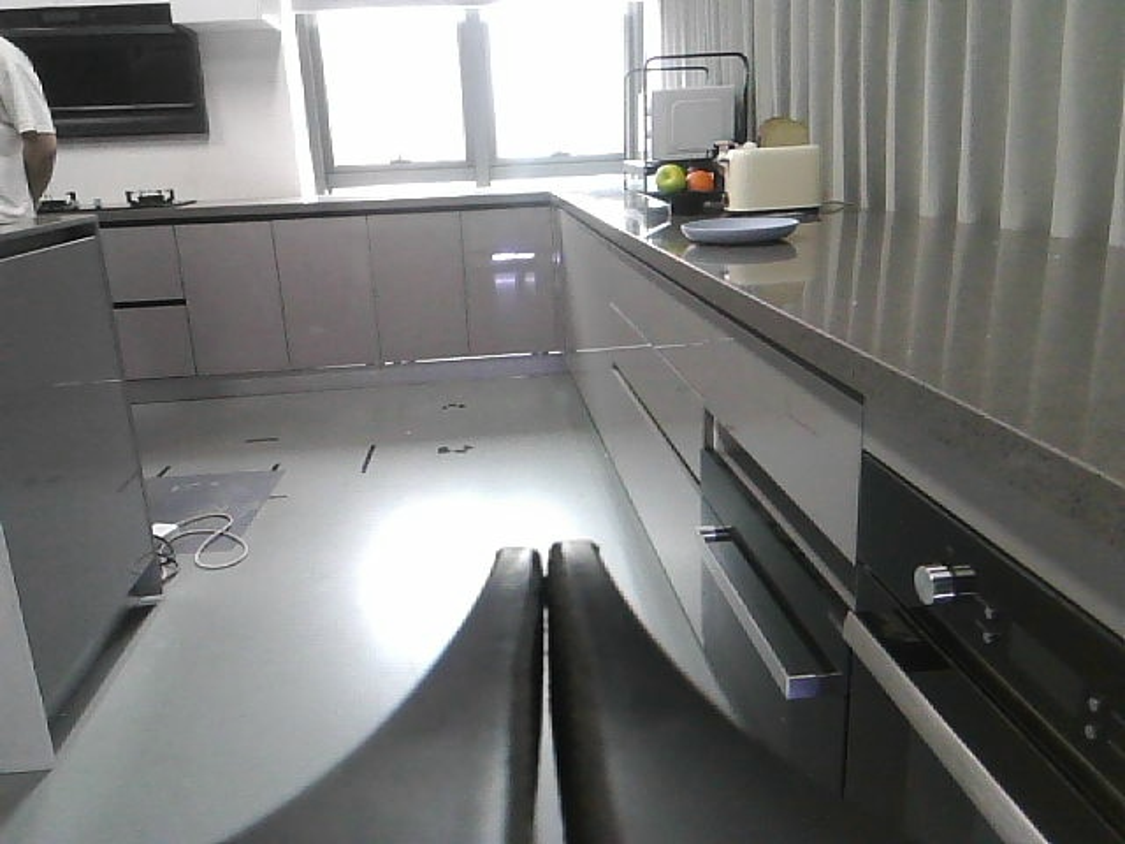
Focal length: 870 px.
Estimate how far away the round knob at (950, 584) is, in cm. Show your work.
Real size ≈ 4.9 cm
Opposite edges: (914, 584), (974, 584)
Size in pixels = 974 - 914 = 60 px
Depth = focal length × real size / size in pixels = 870 × 4.9 / 60 = 71.0 cm
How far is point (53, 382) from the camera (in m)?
1.692
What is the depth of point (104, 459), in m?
1.897
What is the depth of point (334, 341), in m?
3.936
